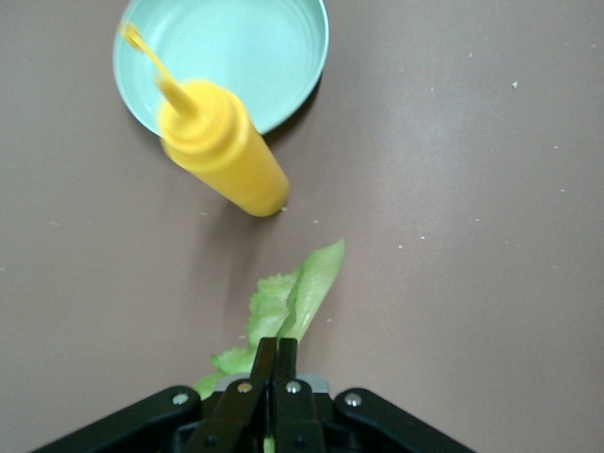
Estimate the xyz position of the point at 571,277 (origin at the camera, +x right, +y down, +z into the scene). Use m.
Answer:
(0.206, 0.038, 0.278)

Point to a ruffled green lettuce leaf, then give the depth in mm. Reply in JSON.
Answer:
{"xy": [302, 297], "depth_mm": 174}

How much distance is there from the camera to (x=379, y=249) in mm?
298

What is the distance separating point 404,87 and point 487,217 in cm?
13.2

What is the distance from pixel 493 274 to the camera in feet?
0.94

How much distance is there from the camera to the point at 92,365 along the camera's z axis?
1.011 feet

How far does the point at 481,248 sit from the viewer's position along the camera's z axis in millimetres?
289

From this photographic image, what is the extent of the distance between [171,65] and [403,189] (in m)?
0.24

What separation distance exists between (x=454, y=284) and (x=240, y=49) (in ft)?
0.92

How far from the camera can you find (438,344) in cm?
28.0

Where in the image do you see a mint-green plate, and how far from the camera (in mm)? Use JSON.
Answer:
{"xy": [245, 57], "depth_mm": 337}

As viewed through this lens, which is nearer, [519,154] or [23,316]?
[519,154]

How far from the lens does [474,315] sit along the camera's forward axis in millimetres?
281

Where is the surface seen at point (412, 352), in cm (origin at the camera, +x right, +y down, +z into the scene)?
(8.5, 9.6, 28.1)

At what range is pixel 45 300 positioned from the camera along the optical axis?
32.3 centimetres

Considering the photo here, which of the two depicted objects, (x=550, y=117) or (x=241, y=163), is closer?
(x=241, y=163)

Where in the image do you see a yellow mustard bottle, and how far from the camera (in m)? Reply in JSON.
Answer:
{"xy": [223, 152], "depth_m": 0.188}

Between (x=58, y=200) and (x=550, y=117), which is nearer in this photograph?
(x=550, y=117)

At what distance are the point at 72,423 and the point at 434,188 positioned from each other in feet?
1.18

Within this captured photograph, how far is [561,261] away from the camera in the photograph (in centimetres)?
28.1
